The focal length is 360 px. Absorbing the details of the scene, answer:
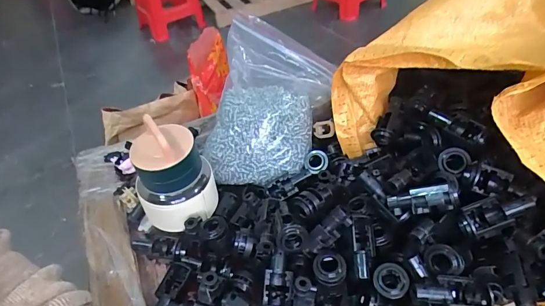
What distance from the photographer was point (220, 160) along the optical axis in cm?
40.5

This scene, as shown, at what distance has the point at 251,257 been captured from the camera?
13.25 inches

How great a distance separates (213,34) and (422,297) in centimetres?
72.5

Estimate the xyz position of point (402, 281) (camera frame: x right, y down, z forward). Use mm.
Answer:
(104, 103, 292)

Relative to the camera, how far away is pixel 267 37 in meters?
0.443

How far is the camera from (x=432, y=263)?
0.287 meters

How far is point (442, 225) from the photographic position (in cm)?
29.1

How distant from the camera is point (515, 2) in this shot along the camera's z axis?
0.347 m

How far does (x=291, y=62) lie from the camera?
445 mm

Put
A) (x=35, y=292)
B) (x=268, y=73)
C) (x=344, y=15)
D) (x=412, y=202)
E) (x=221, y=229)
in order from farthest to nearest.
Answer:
(x=344, y=15), (x=268, y=73), (x=221, y=229), (x=412, y=202), (x=35, y=292)

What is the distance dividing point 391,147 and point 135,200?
11.48 inches

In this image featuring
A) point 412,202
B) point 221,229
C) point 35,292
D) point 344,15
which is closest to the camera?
point 35,292

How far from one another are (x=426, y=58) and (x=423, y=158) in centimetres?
9.3

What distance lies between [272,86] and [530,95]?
0.264 m

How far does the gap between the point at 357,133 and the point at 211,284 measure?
227 millimetres

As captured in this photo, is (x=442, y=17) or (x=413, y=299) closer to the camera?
(x=413, y=299)

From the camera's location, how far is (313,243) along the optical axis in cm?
31.3

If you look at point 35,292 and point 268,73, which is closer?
point 35,292

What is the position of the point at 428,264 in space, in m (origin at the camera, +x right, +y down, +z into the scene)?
(0.123, 0.087, 0.288)

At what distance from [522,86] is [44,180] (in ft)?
5.734

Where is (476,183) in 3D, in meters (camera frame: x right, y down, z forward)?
(0.172, 0.026, 0.308)

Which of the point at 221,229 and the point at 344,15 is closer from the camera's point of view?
the point at 221,229

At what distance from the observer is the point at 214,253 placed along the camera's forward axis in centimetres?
35.5
